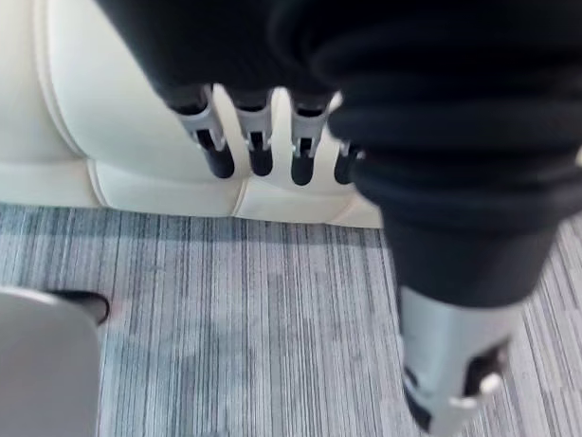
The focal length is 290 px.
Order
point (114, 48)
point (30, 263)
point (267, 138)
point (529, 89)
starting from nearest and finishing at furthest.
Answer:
point (529, 89) → point (267, 138) → point (114, 48) → point (30, 263)

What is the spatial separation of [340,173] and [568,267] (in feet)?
3.486

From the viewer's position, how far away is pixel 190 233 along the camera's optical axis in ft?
1.997

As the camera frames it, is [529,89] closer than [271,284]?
Yes

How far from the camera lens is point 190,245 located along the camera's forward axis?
60.1cm

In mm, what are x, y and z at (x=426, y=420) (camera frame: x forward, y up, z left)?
(90, -67, -45)

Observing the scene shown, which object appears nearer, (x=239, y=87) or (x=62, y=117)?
(x=239, y=87)

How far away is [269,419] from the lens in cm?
53.8

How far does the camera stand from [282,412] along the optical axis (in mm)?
549

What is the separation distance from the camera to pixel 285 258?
0.654m

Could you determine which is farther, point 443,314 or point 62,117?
point 62,117

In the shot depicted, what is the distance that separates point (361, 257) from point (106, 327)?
1.820 ft

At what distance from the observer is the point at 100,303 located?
52.1 cm

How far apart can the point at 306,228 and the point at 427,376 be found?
0.621 m

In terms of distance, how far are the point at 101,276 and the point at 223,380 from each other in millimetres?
297

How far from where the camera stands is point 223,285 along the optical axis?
1.943 feet

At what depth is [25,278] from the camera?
20.04 inches

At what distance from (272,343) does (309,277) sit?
6.47 inches

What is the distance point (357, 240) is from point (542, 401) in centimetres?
65.8

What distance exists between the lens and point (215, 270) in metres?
0.598

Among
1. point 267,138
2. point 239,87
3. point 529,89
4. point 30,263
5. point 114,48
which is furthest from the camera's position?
point 30,263

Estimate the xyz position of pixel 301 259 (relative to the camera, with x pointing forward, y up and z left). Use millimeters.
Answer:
(667, -97, -26)

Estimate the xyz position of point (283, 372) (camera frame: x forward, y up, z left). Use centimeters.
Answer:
(57.3, -31.4, 1.4)
